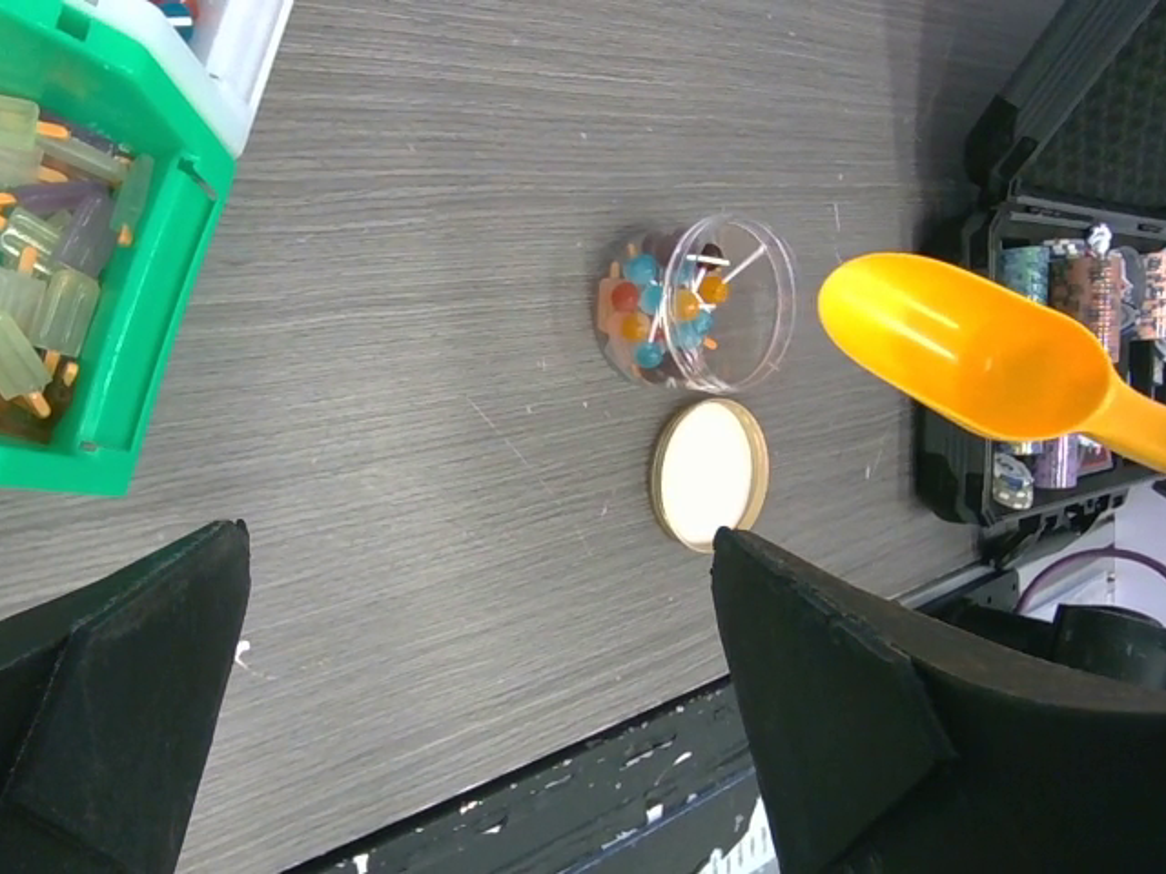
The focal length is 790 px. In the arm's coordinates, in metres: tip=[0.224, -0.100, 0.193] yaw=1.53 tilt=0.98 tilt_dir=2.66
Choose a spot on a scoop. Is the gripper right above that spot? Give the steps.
Scoop: at (977, 350)
Where the gripper would land: (228, 479)
Offset right in the picture ≈ 0.285 m
Offset up in the picture ≈ 0.054 m
Picture right, in the arm's axes = (cos(yaw), sin(yaw)) = (cos(1.53), sin(1.53)) = (0.041, 0.999)
Picture up, in the arm's axes = (-sin(yaw), cos(yaw)) = (-0.999, 0.041)
Move = offset right * picture right + offset up * picture up = 0.285 * (0.041, 0.999) + 0.054 * (-0.999, 0.041) = (-0.042, 0.287) m
New position = tip + move = (0.224, -0.100) + (-0.042, 0.287) = (0.182, 0.187) m
Length of the move = sqrt((-0.042)^2 + 0.287^2) = 0.290 m
Lined up (within 0.02 m)? 0.290 >= 0.02, so no
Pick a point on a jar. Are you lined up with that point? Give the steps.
Jar: at (698, 295)
Where the gripper would land: (228, 479)
Offset right in the picture ≈ 0.215 m
Offset up in the picture ≈ 0.084 m
Picture right, in the arm's axes = (cos(yaw), sin(yaw)) = (cos(1.53), sin(1.53)) = (0.041, 0.999)
Picture up, in the arm's axes = (-sin(yaw), cos(yaw)) = (-0.999, 0.041)
Move = offset right * picture right + offset up * picture up = 0.215 * (0.041, 0.999) + 0.084 * (-0.999, 0.041) = (-0.075, 0.218) m
New position = tip + move = (0.224, -0.100) + (-0.075, 0.218) = (0.149, 0.118) m
Length of the move = sqrt((-0.075)^2 + 0.218^2) = 0.231 m
Lined up (within 0.02 m)? 0.231 >= 0.02, so no
